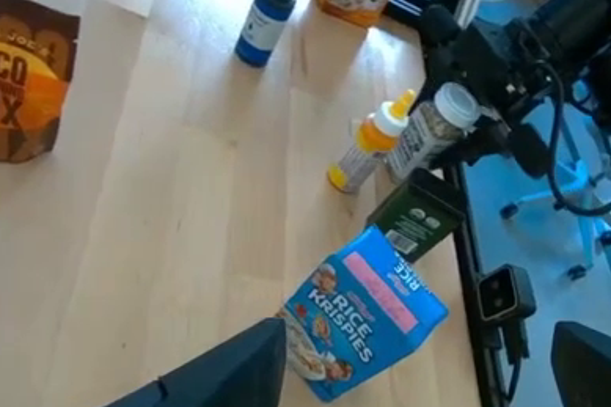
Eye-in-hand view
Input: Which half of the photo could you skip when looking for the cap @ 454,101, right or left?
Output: Left.
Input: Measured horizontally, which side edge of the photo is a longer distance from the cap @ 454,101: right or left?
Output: Left.
